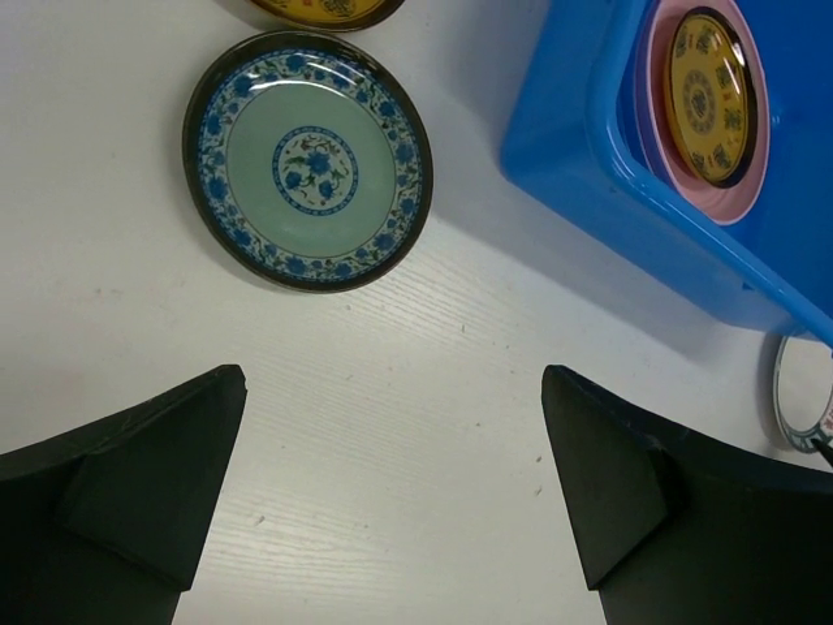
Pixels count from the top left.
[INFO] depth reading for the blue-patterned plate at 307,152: 12 inches
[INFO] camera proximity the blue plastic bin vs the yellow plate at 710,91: the blue plastic bin
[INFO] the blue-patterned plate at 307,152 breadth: 6 inches
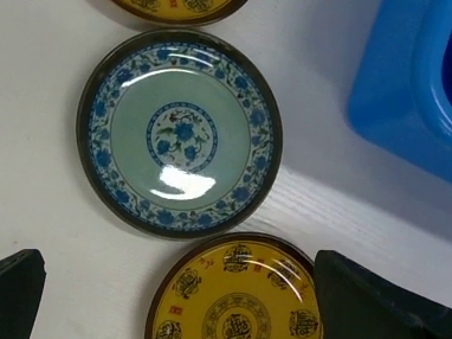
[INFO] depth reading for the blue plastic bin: 10 inches
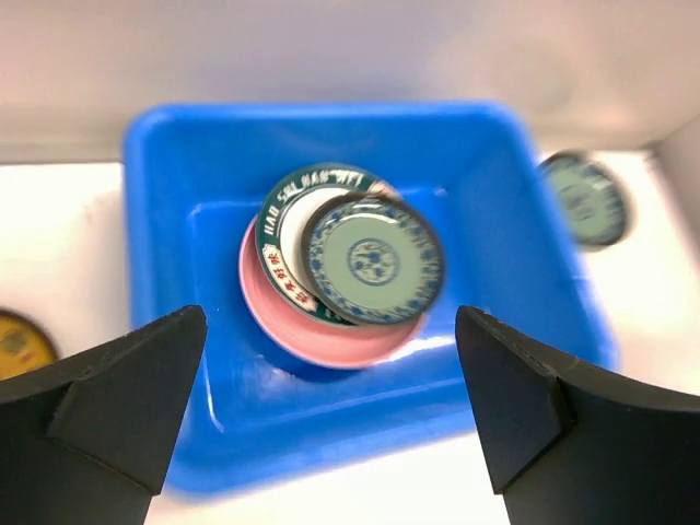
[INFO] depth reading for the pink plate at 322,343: 16 inches
